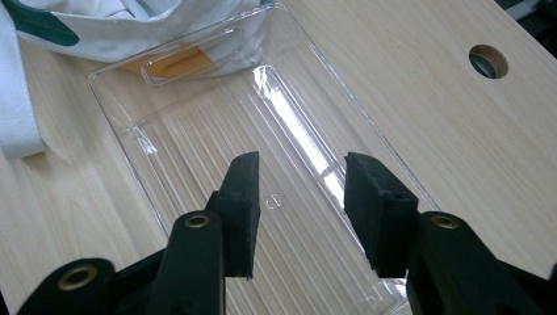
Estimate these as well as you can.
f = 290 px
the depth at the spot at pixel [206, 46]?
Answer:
Around 24.8 cm
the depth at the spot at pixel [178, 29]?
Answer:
Around 19.9 cm
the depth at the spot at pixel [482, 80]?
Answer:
Around 32.7 cm
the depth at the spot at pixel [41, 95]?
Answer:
Around 26.2 cm
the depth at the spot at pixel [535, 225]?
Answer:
Around 27.6 cm
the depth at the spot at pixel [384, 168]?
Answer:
Around 8.9 cm
